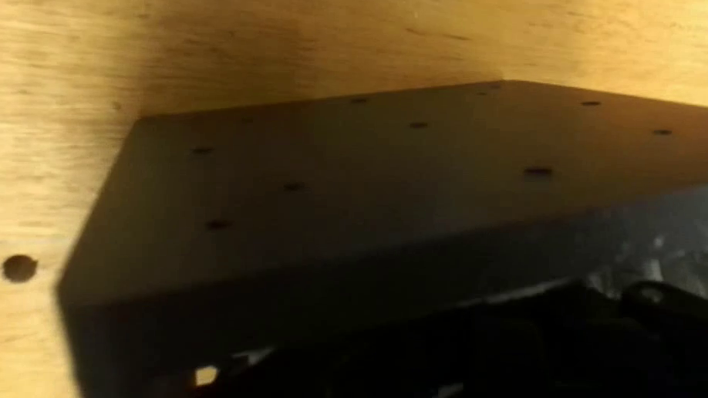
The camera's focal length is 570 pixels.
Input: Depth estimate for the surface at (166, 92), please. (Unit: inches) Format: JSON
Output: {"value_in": 7.1}
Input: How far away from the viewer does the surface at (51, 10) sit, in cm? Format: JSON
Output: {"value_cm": 16.7}
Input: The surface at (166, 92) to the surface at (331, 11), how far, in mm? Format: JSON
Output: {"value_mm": 59}
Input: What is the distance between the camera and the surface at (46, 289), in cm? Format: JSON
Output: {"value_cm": 18.9}
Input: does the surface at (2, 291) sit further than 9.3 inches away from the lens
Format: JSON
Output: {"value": false}
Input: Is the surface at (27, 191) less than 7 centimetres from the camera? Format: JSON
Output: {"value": false}
